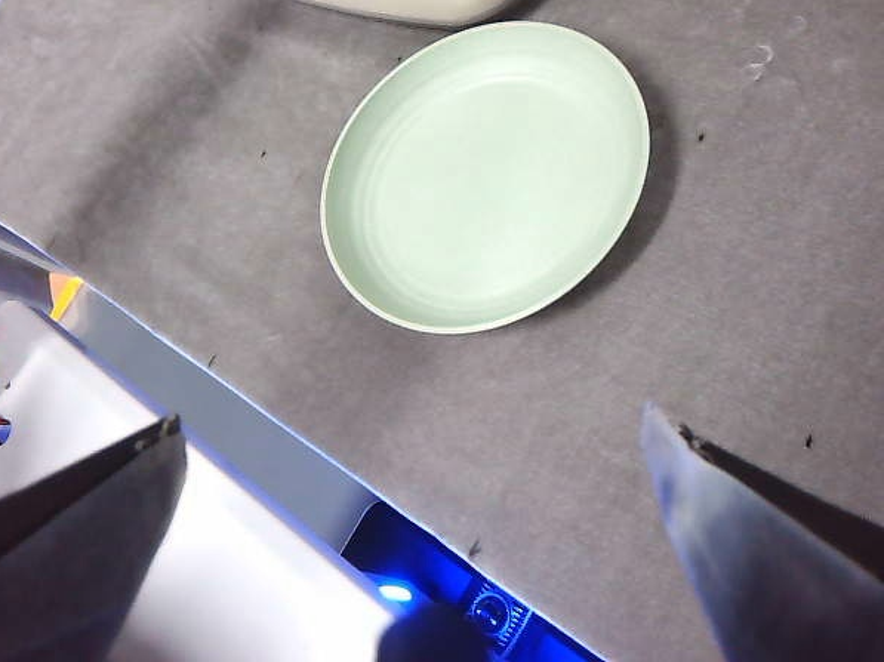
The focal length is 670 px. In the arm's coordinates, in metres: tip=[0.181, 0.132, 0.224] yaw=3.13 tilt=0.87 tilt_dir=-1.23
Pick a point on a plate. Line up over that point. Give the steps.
Plate: pixel (484, 174)
Going straight down, the gripper lands at: (587, 539)
Offset right in the picture ≈ -0.039 m
Offset up in the picture ≈ 0.208 m
Picture right, in the arm's axes = (cos(yaw), sin(yaw)) = (cos(3.13), sin(3.13)) = (-1.000, 0.012)
Picture up, in the arm's axes = (-sin(yaw), cos(yaw)) = (-0.012, -1.000)
Move = offset right × picture right + offset up × picture up = -0.039 × (-1.000, 0.012) + 0.208 × (-0.012, -1.000) = (0.037, -0.208) m
Goal = tip + move = (0.181, 0.132) + (0.037, -0.208) = (0.218, -0.076) m
Distance to move = √(0.037² + (-0.208)²) = 0.211 m
Lined up before moving (within 0.02 m)? 0.211 ≥ 0.02, so no
